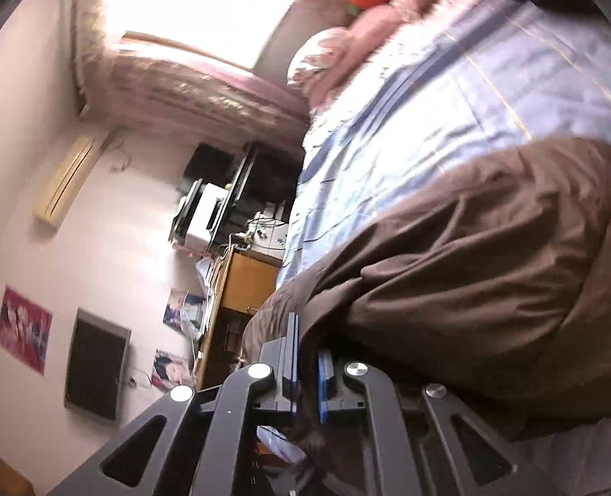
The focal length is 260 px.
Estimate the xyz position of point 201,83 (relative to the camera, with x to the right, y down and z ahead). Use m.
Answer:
(-0.727, -1.156, 1.409)

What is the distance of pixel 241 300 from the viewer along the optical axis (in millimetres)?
1523

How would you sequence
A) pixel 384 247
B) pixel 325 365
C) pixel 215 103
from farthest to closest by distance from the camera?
pixel 215 103
pixel 384 247
pixel 325 365

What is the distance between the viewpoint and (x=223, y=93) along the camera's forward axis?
1.456 metres

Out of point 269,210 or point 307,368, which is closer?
point 307,368

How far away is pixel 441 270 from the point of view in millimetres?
83

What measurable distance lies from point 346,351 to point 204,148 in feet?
7.820

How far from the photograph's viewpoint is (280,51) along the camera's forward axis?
1223mm

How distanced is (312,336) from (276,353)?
1.5 centimetres

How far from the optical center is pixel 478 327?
2.70 inches

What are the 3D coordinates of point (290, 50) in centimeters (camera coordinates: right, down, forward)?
(-9.6, -120.0, 120.6)

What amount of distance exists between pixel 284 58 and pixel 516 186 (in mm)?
1654

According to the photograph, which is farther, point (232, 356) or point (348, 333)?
point (232, 356)

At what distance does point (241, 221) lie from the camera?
1860 millimetres

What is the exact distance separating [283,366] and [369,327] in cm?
3.4

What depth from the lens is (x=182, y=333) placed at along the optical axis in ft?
5.701

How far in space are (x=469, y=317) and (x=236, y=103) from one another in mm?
1833

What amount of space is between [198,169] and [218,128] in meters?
0.450

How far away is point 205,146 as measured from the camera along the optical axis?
2078 mm

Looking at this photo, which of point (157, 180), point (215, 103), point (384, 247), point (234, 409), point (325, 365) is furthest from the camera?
point (157, 180)

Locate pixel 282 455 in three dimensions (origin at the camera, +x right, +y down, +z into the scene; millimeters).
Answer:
(-28, 237, 221)

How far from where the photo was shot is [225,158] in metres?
2.154

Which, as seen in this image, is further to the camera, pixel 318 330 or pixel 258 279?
pixel 258 279
